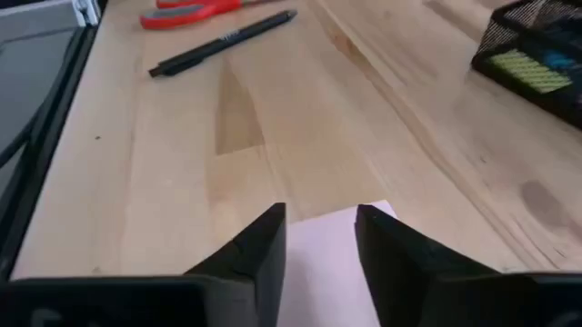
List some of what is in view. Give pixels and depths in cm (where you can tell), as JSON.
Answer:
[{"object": "pen", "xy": [223, 41], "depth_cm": 25.5}, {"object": "red scissors", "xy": [190, 11]}]

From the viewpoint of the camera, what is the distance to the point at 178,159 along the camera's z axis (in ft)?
0.583

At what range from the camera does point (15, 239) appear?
5.91 inches

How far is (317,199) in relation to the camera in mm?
151

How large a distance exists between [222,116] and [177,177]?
54 mm

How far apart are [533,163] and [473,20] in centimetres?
16.5

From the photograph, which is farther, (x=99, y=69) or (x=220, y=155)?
(x=99, y=69)

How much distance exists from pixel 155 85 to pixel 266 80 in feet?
0.296

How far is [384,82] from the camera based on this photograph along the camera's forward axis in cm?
21.0

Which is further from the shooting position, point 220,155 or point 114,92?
point 114,92

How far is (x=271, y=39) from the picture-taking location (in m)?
0.264

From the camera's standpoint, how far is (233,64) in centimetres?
24.2

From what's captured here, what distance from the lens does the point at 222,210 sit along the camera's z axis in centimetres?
15.1

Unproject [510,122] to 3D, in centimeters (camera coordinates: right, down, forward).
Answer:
(12.8, -2.5, 17.4)

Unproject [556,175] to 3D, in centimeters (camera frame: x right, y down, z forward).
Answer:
(13.2, 0.6, 14.8)

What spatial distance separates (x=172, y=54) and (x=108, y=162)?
12.7 centimetres

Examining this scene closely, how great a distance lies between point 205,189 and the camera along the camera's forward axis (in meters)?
0.161

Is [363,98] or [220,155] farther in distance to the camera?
[363,98]
